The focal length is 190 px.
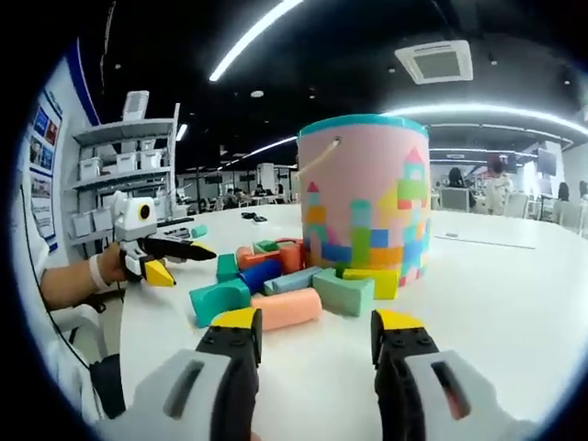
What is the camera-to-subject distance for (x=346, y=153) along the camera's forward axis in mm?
189

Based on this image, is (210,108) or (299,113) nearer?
(210,108)

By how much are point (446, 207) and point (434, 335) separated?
8.916 ft

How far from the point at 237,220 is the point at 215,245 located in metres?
0.400

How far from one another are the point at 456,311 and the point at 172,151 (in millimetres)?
2345

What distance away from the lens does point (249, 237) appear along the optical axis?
19.99 inches

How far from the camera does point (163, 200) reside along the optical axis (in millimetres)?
1754

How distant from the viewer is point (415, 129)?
0.588 feet

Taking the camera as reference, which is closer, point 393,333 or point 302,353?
point 393,333

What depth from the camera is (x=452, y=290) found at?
0.175m

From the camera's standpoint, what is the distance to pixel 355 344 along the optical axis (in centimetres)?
12.8

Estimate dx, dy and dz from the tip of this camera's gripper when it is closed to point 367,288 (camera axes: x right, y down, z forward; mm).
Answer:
(45, 4, 42)

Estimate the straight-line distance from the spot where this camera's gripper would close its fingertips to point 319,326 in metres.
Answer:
0.046

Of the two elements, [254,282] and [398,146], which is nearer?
[398,146]

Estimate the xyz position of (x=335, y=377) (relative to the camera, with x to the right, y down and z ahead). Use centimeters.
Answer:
(1.8, 10.1, 9.8)

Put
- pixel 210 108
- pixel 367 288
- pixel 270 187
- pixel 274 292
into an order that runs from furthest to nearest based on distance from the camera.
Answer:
1. pixel 270 187
2. pixel 210 108
3. pixel 274 292
4. pixel 367 288

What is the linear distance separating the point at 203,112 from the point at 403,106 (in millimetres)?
4109

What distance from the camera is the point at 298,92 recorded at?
2.874 metres

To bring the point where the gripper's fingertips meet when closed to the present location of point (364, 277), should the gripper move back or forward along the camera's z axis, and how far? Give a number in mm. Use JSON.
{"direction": "forward", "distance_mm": 61}

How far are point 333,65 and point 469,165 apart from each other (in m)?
4.405

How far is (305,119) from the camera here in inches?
161.49

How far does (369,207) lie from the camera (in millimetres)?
192

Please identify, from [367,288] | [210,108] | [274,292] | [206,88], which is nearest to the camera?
[367,288]

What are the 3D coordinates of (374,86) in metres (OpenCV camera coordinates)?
(1.120, -2.352, 2.535)

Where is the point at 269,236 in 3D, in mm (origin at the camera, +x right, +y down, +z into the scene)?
(-105, 32, 512)

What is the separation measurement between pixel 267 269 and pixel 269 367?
0.133m

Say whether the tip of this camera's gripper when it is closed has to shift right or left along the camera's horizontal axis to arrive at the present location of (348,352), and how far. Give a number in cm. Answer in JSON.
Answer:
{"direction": "right", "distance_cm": 1.9}
